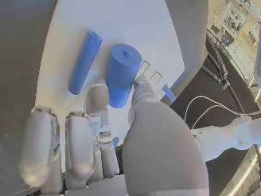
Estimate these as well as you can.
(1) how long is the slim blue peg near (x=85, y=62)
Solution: 49mm
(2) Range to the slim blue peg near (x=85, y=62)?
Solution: 83mm
